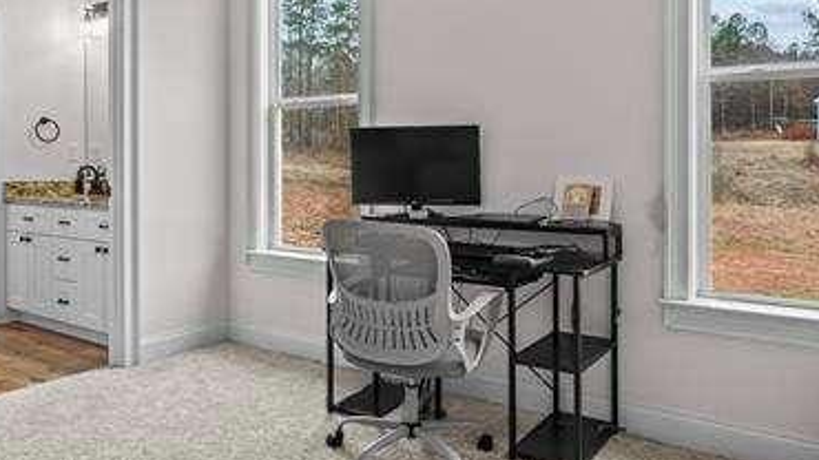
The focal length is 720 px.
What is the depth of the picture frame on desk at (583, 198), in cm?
311.8
